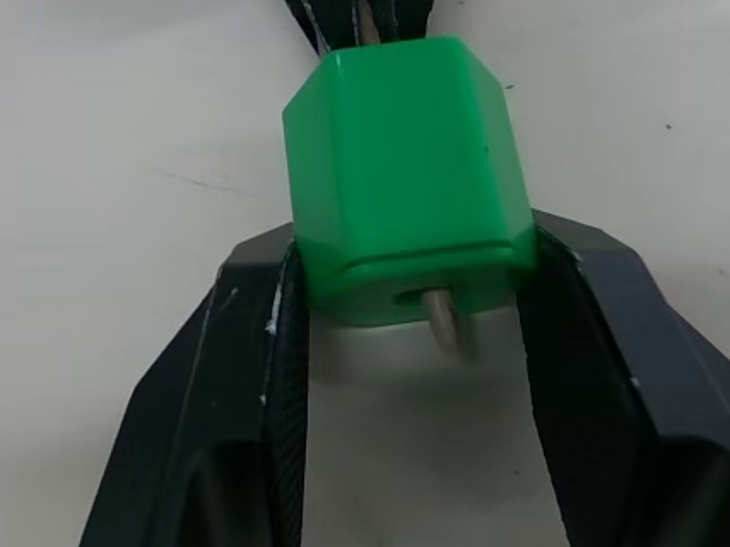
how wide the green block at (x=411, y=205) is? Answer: ~3.0 cm
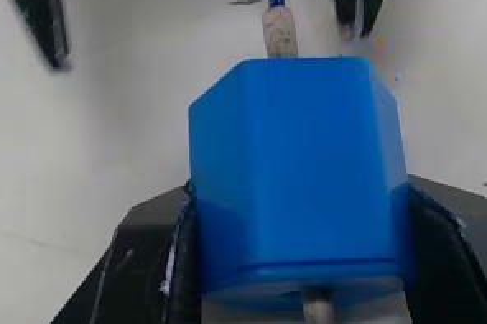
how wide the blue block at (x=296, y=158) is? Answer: ~3.0 cm
